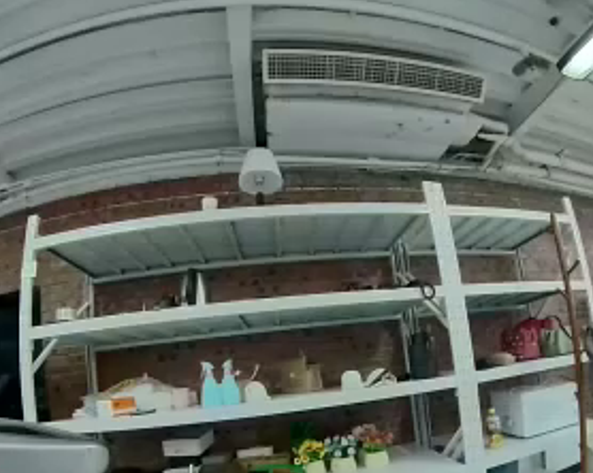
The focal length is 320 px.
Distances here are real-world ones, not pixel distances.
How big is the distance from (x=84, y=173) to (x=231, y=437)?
2.01m

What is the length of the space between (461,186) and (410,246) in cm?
78.9

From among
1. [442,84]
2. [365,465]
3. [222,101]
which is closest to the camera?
[365,465]

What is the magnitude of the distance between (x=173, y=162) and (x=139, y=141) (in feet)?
1.48

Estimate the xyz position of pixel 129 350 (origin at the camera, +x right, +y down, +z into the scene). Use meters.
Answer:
(-1.029, 0.618, 1.802)

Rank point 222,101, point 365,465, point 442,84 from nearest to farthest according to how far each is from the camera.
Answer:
point 365,465, point 442,84, point 222,101

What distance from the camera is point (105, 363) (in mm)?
1766

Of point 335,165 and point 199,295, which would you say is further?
point 335,165

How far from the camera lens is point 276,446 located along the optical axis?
160.1 cm

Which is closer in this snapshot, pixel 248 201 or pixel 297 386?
pixel 297 386

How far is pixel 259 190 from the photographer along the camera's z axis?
66.63 inches

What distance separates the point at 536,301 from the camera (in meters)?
1.87

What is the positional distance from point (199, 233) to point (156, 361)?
2.701ft

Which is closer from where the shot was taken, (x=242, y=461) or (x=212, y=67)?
(x=242, y=461)

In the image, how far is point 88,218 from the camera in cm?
218.2

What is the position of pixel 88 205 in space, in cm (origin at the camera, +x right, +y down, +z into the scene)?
(-144.2, -28.9, 222.1)

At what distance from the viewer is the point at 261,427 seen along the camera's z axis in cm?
165.4

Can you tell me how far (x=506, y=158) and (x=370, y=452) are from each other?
228.7cm

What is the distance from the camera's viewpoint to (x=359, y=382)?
1.29 metres

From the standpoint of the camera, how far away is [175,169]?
2243mm

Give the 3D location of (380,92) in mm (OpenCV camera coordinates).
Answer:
(455, -852, 1894)

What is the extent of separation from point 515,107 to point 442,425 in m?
2.36

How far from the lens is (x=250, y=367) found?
1.80 metres
